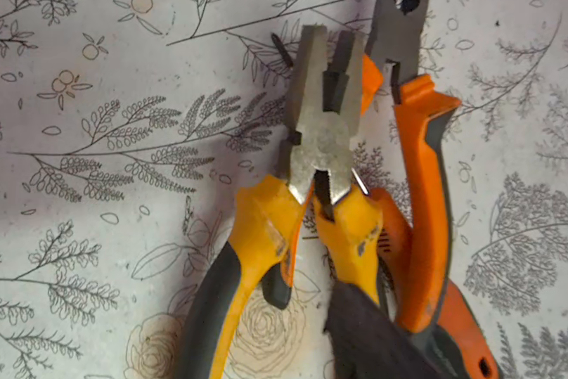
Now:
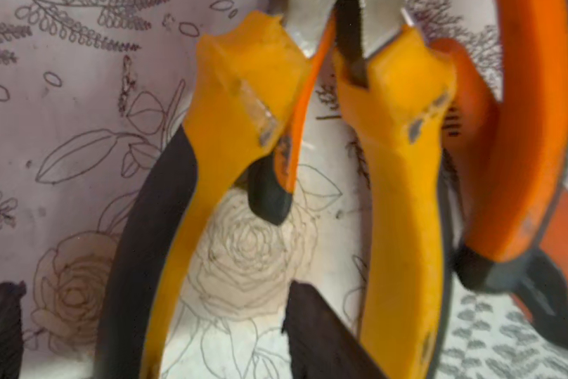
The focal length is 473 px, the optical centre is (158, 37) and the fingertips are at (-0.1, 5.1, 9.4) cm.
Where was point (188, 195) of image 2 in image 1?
[236, 284]
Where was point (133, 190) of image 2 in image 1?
[190, 284]
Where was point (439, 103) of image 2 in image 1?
[374, 232]
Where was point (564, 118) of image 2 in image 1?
[444, 242]
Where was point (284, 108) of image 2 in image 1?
[289, 234]
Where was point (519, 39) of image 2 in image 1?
[417, 193]
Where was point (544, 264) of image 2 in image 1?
[444, 337]
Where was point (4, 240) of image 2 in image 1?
[110, 318]
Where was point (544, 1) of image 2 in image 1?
[429, 173]
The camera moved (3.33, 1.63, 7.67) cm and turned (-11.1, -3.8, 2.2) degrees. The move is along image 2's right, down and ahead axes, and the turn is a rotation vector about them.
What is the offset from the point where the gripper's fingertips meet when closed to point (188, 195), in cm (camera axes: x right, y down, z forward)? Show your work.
Same point in image 1: (236, 284)
Lens distortion: small
Corrected for the turn = (236, 284) rotated by (11.1, 3.8, -2.2) degrees = (269, 176)
Shift in x = 269 − 188 = 81 px
Pixels from centre = 269 − 158 = 111 px
Depth = (focal length × move right − pixels from centre × move ahead) ÷ shift = (473 × 3.33 − 111 × 7.67) ÷ 81 = (1575.09 − 851.37) ÷ 81 = 723.72 ÷ 81 = 8.9 cm
Right of the camera ≈ 0.6 cm
Down from the camera ≈ 2.8 cm
Offset = (right, down, depth) − fingertips = (0.6, 2.8, 8.9) − (-0.1, 5.1, 9.4) = (0.7, -2.3, -0.5) cm
Is that point where the fingertips would close? no
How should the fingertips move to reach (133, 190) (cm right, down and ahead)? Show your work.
Same point in image 1: (190, 284)
Lens distortion: small
Corrected for the turn = (190, 284) rotated by (11.1, 3.8, -2.2) degrees = (225, 176)
Shift in x = 225 − 133 = 92 px
Pixels from centre = 225 − 158 = 67 px
Depth = (focal length × move right − pixels from centre × move ahead) ÷ shift = (473 × 3.33 − 67 × 7.67) ÷ 92 = (1575.09 − 513.89) ÷ 92 = 1061.2 ÷ 92 = 11.5 cm
Right of the camera ≈ -0.6 cm
Down from the camera ≈ 3.5 cm
Offset = (right, down, depth) − fingertips = (-0.6, 3.5, 11.5) − (-0.1, 5.1, 9.4) = (-0.5, -1.6, 2.1) cm
Is that point where the fingertips would close? no
